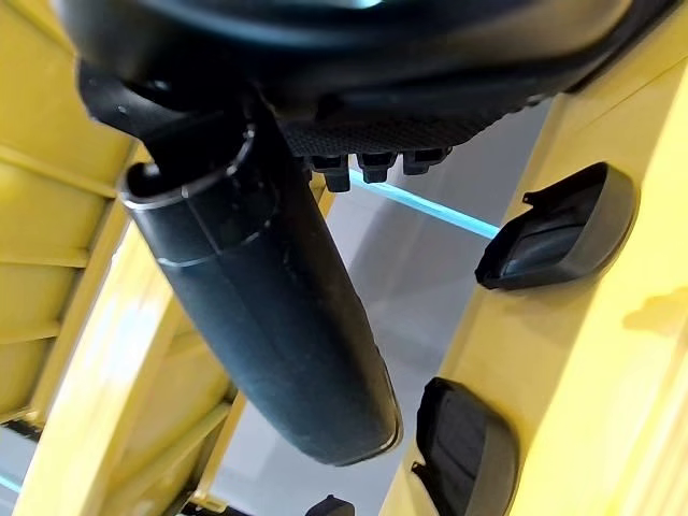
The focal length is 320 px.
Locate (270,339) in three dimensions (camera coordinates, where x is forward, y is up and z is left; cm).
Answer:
(6.6, -1.5, 1.5)

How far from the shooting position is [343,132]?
68 mm

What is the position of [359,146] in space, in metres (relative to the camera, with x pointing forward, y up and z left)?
(0.076, 0.028, -0.004)

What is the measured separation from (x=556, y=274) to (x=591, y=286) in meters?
0.032

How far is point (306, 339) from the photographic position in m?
0.067

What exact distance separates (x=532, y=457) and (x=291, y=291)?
0.363m

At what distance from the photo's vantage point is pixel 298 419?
7.8 centimetres

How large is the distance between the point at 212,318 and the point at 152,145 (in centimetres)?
3.2

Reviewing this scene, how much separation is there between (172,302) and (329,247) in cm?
22.4

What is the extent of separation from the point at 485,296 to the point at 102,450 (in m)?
0.553

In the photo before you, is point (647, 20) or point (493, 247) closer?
point (647, 20)

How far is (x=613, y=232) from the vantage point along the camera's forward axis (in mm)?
306

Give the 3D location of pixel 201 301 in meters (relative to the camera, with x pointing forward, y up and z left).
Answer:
(0.062, -0.007, 0.027)

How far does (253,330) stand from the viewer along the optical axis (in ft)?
0.212

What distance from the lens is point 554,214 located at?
1.419 feet

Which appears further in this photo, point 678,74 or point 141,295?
point 678,74

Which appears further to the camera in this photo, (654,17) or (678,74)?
(654,17)

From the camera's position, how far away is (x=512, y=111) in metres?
0.061

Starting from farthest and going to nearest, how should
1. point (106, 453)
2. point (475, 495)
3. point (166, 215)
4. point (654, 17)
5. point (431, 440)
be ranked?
point (431, 440) > point (654, 17) > point (475, 495) > point (106, 453) > point (166, 215)

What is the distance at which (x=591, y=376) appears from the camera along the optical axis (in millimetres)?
283

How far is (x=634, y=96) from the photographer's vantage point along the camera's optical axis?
0.380 metres

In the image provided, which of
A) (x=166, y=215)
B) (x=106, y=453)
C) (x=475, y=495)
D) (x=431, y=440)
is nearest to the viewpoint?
(x=166, y=215)
